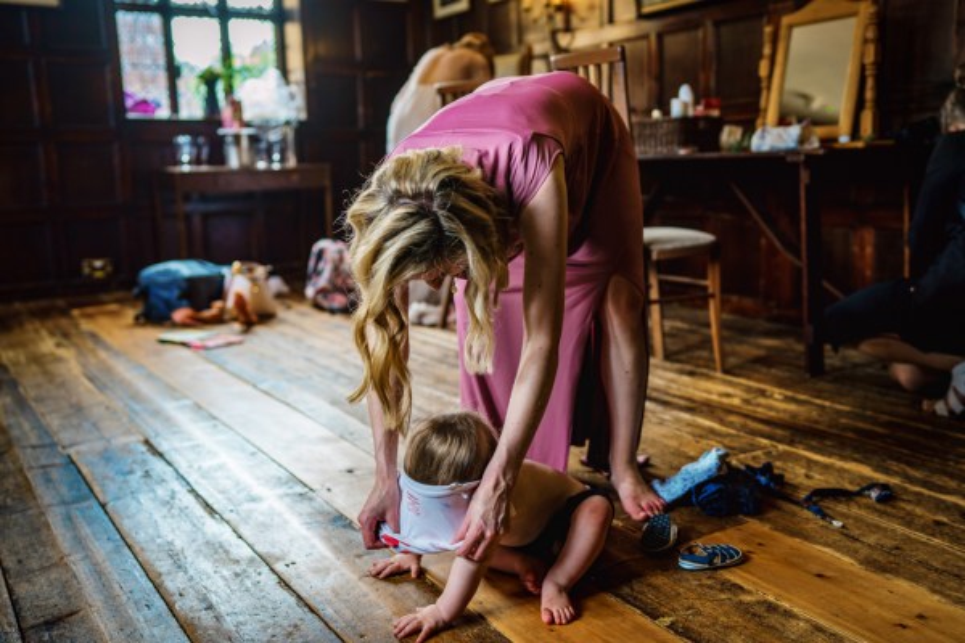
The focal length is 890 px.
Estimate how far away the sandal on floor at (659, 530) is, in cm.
178.6
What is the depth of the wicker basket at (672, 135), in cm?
364.8
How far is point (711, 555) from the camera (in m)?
1.705
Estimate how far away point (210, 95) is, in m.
5.785
